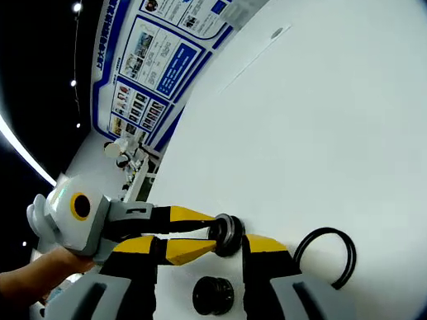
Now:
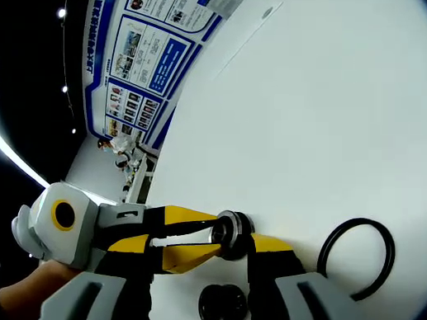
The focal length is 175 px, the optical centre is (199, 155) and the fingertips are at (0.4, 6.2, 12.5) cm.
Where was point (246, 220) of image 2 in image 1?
[239, 223]
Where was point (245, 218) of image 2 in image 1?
[238, 221]
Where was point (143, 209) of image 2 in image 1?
[151, 207]
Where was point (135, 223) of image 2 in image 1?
[143, 218]
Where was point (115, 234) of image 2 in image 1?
[124, 228]
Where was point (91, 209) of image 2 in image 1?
[103, 203]
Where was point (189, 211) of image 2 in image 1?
[191, 211]
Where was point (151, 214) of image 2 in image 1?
[158, 212]
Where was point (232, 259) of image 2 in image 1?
[224, 255]
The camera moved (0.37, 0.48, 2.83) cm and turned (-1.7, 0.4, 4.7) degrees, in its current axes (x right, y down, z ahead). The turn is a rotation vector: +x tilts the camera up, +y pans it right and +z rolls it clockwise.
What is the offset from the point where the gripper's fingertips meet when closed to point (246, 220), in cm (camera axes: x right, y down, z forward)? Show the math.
Same point in image 1: (239, 223)
Lens distortion: small
Without the rotation = (239, 223) rotated by (1.7, -0.4, -4.7) degrees = (242, 214)
Shift in y = 214 - 220 = -6 px, too small to triangulate
Depth ≈ 13.1 cm
Right of the camera ≈ 3.8 cm
Down from the camera ≈ 5.3 cm
From the fingertips = (right, down, depth) - fingertips = (3.8, 5.3, 13.1) - (0.4, 6.2, 12.5) = (3.4, -0.9, 0.6) cm
Is that point where the fingertips would close? maybe
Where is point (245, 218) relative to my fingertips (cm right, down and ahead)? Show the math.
Same point in image 1: (238, 221)
Lens distortion: small
Without the rotation = (238, 221) rotated by (1.7, -0.4, -4.7) degrees = (241, 212)
Shift in y = 212 - 218 = -6 px, too small to triangulate
Depth ≈ 13.3 cm
Right of the camera ≈ 3.7 cm
Down from the camera ≈ 5.2 cm
From the fingertips = (right, down, depth) - fingertips = (3.7, 5.2, 13.3) - (0.4, 6.2, 12.5) = (3.3, -1.0, 0.8) cm
Is that point where the fingertips would close? maybe
